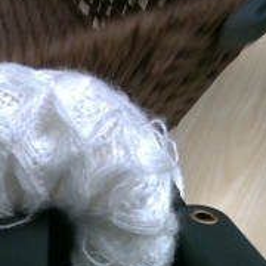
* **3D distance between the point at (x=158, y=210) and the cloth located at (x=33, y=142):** 1 in
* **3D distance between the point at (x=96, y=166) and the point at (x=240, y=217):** 7 in
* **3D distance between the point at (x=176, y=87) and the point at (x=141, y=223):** 4 in
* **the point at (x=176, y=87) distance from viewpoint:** 6 in
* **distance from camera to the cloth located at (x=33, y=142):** 2 in
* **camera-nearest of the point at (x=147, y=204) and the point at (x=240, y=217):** the point at (x=147, y=204)
